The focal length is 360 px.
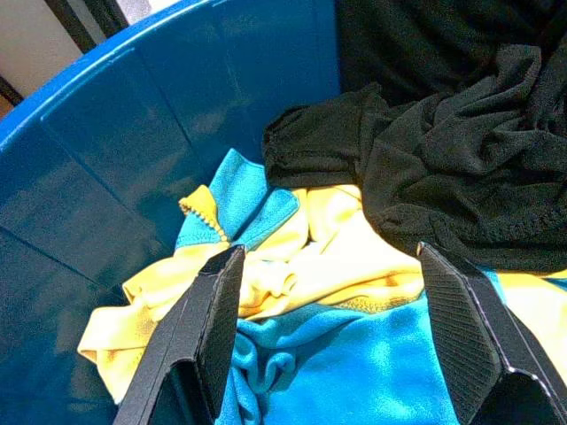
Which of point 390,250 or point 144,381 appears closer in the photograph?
point 144,381

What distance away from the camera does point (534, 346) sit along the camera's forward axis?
7.0 centimetres

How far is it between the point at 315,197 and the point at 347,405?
0.11 metres

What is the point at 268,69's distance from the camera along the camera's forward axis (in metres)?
0.20

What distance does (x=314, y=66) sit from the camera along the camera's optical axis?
0.21 m

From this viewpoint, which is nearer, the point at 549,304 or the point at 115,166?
the point at 549,304

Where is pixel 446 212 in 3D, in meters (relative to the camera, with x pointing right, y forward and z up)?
(0.072, 0.162, 0.001)

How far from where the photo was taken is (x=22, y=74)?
85.4cm

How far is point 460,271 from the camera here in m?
0.09

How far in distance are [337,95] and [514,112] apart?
0.10 metres

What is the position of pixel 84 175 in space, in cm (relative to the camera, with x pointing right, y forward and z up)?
(-9.1, 16.4, 1.7)

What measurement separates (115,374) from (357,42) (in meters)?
0.20

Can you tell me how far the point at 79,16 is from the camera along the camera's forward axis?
2.618 ft

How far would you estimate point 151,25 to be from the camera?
168 millimetres

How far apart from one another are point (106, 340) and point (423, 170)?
6.40 inches

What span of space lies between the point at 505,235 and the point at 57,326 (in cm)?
19.1

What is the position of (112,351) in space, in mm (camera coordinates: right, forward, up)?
(-79, 165, -62)

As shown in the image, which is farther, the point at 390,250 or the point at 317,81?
the point at 317,81

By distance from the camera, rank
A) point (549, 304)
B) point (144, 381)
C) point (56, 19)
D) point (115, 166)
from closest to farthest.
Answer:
point (144, 381)
point (549, 304)
point (115, 166)
point (56, 19)

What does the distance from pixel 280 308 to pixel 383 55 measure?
5.65 inches

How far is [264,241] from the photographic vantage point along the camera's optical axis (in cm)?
21.5

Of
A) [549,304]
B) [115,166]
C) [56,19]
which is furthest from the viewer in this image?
[56,19]

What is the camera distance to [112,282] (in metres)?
0.18
